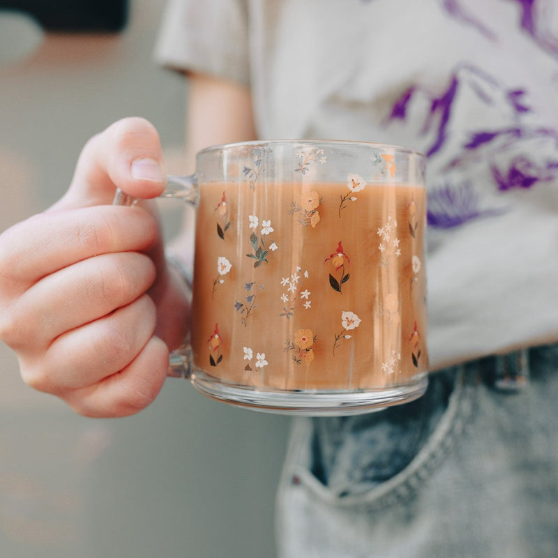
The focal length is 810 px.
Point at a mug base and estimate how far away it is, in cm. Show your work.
Location: (310, 396)
Endpoints: (192, 383), (423, 394)
Apparent span = sqrt((423 - 192)^2 + (394 - 383)^2) = 231 px
Real span ≈ 8.4 cm
Distance from the camera = focal length * real span / apparent span = 810 * 8.4 / 231 = 29.5 cm
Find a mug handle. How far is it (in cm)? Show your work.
Location: (192, 198)
Endpoints: (168, 176), (182, 376)
Apparent span = sqrt((182 - 168)^2 + (376 - 176)^2) = 200 px
Real span ≈ 8.1 cm
Distance from the camera = focal length * real span / apparent span = 810 * 8.1 / 200 = 32.8 cm
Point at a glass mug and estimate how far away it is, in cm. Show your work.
Location: (307, 277)
Endpoints: (299, 141), (316, 413)
Apparent span = sqrt((316 - 299)^2 + (413 - 141)^2) = 273 px
Real span ≈ 9.9 cm
Distance from the camera = focal length * real span / apparent span = 810 * 9.9 / 273 = 29.4 cm
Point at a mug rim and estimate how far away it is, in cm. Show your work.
Location: (312, 144)
Endpoints: (204, 148), (425, 156)
Apparent span = sqrt((425 - 204)^2 + (156 - 148)^2) = 221 px
Real span ≈ 8.2 cm
Distance from the camera = focal length * real span / apparent span = 810 * 8.2 / 221 = 30.1 cm
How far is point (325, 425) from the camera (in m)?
0.423
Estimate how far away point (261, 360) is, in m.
0.294
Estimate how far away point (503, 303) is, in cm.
35.5
